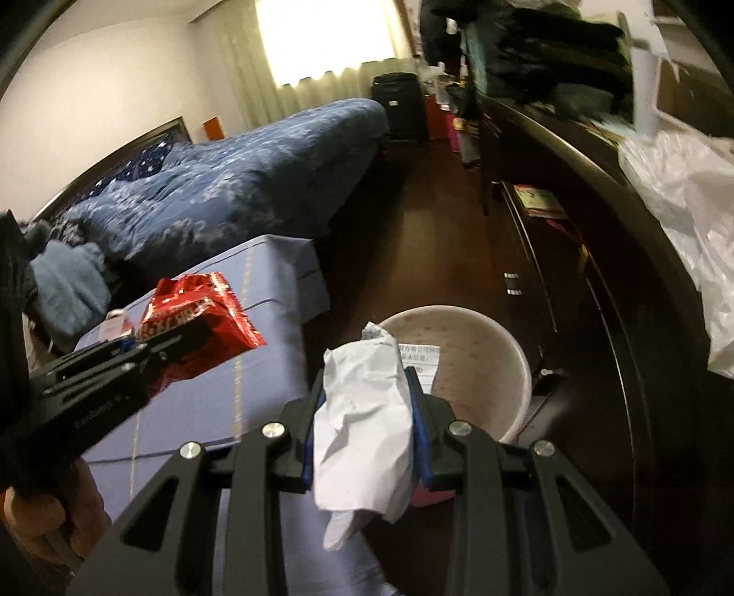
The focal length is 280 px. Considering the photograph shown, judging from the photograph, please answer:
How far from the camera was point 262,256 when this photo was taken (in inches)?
16.36

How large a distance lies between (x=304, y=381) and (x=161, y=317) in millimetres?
152

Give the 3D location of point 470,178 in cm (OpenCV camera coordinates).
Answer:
(67.5, -83.4, 163.8)

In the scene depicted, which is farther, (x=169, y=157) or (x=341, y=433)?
(x=169, y=157)

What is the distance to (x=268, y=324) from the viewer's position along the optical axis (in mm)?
299

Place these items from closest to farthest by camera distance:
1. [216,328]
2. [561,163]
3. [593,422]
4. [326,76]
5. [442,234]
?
1. [216,328]
2. [593,422]
3. [561,163]
4. [442,234]
5. [326,76]

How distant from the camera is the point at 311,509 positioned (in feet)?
0.52

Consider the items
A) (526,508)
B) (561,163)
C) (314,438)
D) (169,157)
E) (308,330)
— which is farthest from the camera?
(169,157)

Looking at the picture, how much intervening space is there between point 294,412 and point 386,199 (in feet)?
5.44

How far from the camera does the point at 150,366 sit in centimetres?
10.2

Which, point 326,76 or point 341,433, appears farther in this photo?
point 326,76

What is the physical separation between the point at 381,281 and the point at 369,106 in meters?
1.15

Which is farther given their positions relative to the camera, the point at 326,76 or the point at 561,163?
the point at 326,76

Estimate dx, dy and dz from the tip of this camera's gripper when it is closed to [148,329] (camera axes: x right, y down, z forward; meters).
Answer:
(-0.136, -0.021, 0.005)

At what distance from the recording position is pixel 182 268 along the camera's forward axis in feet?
2.01

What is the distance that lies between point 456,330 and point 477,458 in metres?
0.34

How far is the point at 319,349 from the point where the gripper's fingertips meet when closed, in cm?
80.2

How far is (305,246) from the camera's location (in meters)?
0.53

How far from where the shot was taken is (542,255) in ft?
1.63

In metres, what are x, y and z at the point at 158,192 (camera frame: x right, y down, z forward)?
(-0.788, -0.421, 0.780)

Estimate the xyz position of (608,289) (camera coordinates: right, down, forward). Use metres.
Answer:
(0.240, -0.015, 0.206)

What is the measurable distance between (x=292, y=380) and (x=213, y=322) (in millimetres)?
111

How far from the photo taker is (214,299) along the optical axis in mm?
175

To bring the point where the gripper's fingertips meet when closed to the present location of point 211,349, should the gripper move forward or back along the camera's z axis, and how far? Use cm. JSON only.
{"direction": "forward", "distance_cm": 2.9}

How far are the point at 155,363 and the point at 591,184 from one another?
39.8cm

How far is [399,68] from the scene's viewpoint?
2042mm

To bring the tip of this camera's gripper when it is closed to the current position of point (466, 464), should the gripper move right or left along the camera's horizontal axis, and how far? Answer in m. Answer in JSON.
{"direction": "right", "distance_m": 0.024}
